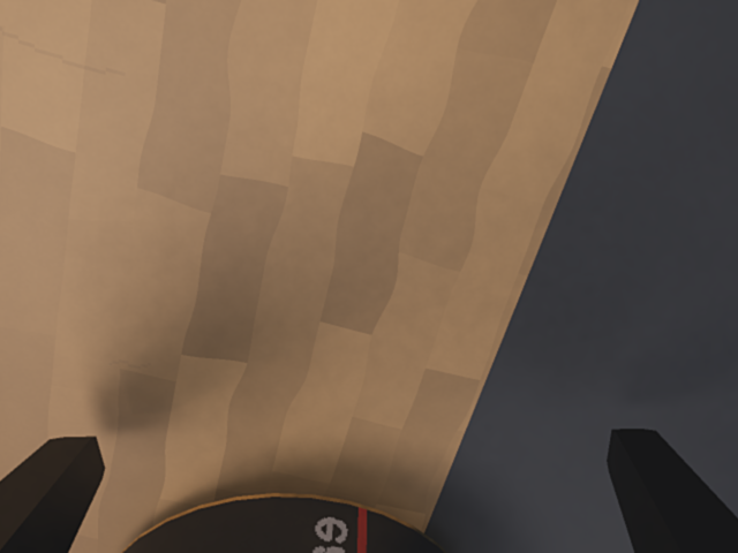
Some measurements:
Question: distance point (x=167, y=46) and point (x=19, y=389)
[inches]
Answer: Roughly 2.7 inches.

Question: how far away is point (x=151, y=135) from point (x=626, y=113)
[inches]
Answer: Looks like 2.9 inches.

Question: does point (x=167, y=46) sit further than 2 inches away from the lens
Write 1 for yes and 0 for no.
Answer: 1

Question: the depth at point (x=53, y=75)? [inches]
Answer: Roughly 3.9 inches from the viewpoint.

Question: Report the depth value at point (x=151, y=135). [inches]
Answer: I'd estimate 4.1 inches.

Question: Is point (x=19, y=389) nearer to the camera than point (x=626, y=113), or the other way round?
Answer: Pretty sure it's point (x=626, y=113).

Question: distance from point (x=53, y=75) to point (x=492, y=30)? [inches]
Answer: It comes to 2.6 inches.

